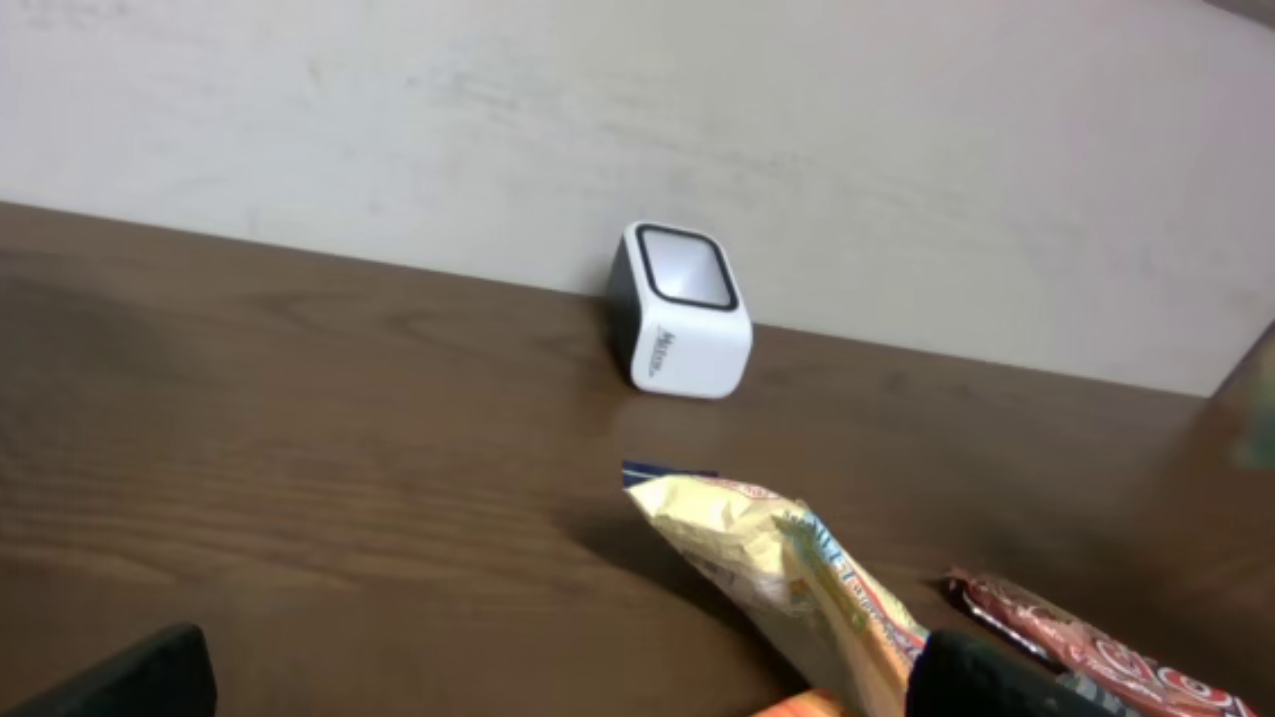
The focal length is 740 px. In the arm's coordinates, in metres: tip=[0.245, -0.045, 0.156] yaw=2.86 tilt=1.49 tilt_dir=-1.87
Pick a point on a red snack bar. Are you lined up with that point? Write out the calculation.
Red snack bar: at (1192, 711)
Spot straight below the gripper: below the image
Error right in the image ≈ 0.365 m
Error up in the image ≈ 0.168 m
Image right, in the arm's axes = (cos(yaw), sin(yaw)) = (cos(2.86), sin(2.86)) = (-0.961, 0.278)
Image up, in the arm's axes = (-sin(yaw), cos(yaw)) = (-0.278, -0.961)
Move = error right × image right + error up × image up = 0.365 × (-0.961, 0.278) + 0.168 × (-0.278, -0.961) = (-0.397, -0.060) m
Target = tip + move = (0.245, -0.045) + (-0.397, -0.060) = (-0.152, -0.105) m
Distance to move = √((-0.397)² + (-0.060)²) = 0.402 m
Lined up (within 0.02 m)? 0.402 ≥ 0.02, so no
